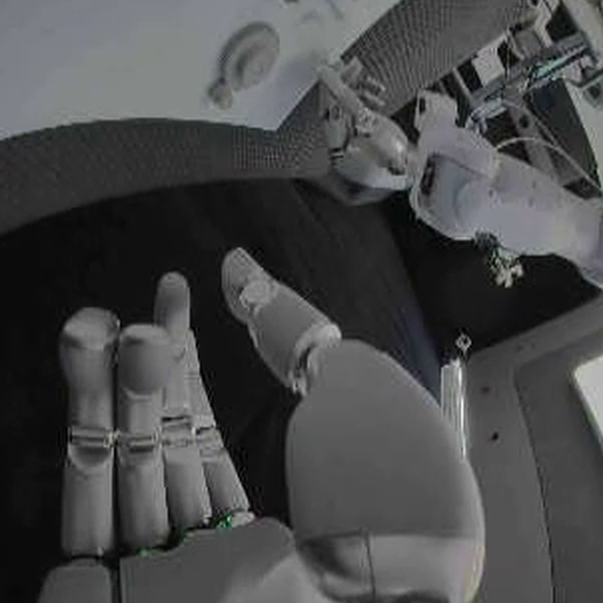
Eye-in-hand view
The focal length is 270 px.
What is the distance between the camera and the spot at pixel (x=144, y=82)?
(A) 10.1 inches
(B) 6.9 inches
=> (B)
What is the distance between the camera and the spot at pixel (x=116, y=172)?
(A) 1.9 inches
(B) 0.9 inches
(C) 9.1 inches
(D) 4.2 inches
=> (C)
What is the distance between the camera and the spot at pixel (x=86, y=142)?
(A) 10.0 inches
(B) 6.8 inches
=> (B)
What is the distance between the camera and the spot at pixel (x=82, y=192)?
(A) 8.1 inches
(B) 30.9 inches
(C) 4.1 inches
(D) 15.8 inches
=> (A)
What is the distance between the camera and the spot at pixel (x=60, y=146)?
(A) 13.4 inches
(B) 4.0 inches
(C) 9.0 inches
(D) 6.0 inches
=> (D)
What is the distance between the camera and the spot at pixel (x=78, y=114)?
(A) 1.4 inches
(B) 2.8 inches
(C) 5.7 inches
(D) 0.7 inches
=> (C)
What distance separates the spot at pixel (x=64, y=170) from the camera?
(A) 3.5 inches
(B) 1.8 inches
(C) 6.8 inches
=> (C)
